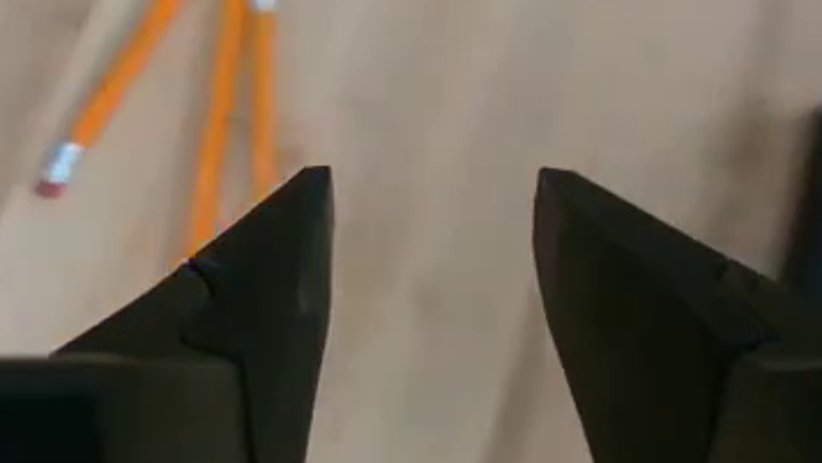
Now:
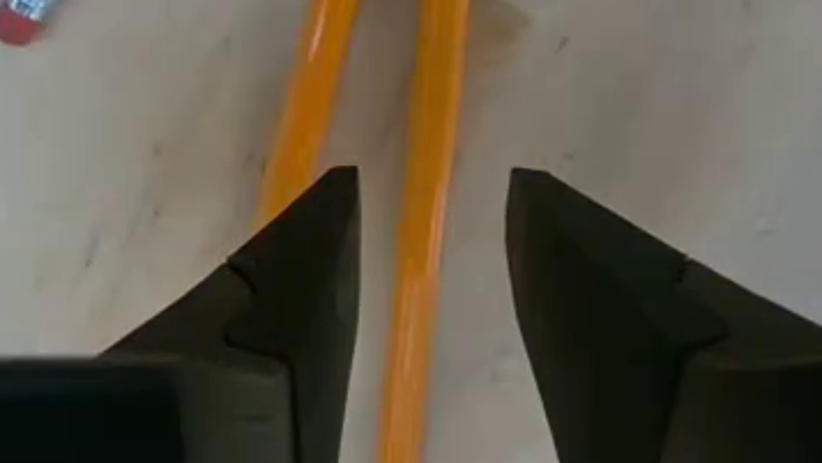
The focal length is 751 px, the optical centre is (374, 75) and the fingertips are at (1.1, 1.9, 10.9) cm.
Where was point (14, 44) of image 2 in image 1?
[48, 199]
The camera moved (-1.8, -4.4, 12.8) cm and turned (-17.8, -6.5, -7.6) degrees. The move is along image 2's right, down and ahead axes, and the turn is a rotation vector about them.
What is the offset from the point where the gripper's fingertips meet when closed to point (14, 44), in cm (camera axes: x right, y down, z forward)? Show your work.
Same point in image 1: (48, 199)
Lens distortion: small
Without the rotation = (48, 199) rotated by (17.8, 6.5, 7.6) degrees = (146, -73)
Shift in x = 146 − 14 = 132 px
Pixels from centre = 146 − 374 = -228 px
Depth = (focal length × move right − pixels from centre × move ahead) ÷ shift = (751 × (-1.8) − (-228) × 12.8) ÷ 132 = (-1351.8 − (-2918.4)) ÷ 132 = 1566.6 ÷ 132 = 11.9 cm
Right of the camera = (x − centre x) × depth ÷ focal length = (14 − 374) × 11.9 ÷ 751 = -5.7 cm
Down from the camera = (y − centre y) × depth ÷ focal length = (44 − 75) × 11.9 ÷ 751 = -0.5 cm
Offset = (right, down, depth) − fingertips = (-5.7, -0.5, 11.9) − (1.1, 1.9, 10.9) = (-6.8, -2.4, 1.0) cm
Would the fingertips close on that exact spot? no
